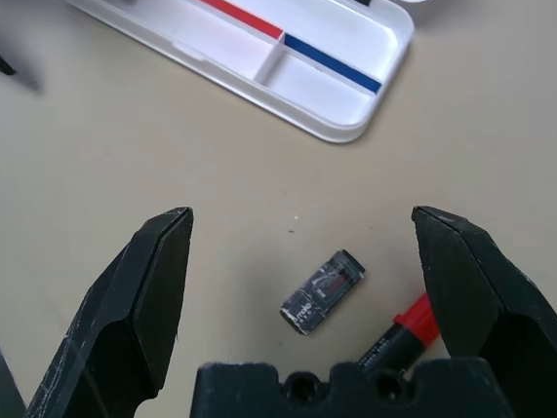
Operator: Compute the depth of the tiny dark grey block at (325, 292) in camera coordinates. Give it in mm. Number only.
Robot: 187
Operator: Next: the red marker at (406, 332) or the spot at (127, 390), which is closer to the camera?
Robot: spot at (127, 390)
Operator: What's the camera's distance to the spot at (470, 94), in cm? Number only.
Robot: 22.2
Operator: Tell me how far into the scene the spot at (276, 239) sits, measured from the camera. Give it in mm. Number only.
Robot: 198
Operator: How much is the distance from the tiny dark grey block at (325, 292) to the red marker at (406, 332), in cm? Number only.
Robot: 4.1
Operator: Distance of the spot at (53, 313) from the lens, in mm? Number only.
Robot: 183
